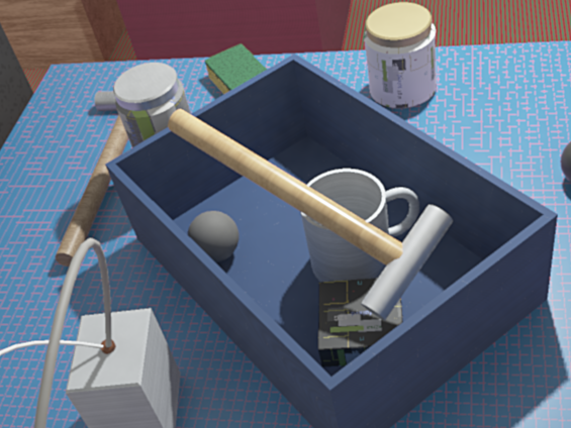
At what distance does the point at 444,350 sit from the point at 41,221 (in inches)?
21.12

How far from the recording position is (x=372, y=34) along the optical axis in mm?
962

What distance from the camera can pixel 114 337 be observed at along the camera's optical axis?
27.35 inches

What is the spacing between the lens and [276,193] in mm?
766

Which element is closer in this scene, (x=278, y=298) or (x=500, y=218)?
(x=500, y=218)

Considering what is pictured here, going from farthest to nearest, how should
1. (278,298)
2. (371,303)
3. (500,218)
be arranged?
1. (278,298)
2. (500,218)
3. (371,303)

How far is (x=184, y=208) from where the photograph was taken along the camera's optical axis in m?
0.943

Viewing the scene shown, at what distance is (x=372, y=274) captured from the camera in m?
0.814

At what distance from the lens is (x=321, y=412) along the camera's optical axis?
0.668 meters

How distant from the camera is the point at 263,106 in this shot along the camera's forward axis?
0.938 metres

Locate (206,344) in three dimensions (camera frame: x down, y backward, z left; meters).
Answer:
(0.134, -0.810, 0.081)

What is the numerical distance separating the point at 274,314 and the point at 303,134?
278 mm

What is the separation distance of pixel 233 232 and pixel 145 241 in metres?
0.114

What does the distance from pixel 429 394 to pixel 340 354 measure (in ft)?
0.291

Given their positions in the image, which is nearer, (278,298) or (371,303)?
(371,303)

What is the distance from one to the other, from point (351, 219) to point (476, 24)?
6.325 feet

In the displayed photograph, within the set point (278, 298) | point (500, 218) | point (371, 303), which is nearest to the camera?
point (371, 303)

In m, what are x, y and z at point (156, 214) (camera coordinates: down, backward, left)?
(0.001, -0.781, 0.127)

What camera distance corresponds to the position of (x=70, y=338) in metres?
0.844

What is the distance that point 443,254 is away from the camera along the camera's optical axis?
0.839 m

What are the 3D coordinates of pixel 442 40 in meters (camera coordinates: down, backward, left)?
(-0.533, -2.460, -0.482)

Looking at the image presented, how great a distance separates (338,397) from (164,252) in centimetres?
29.9
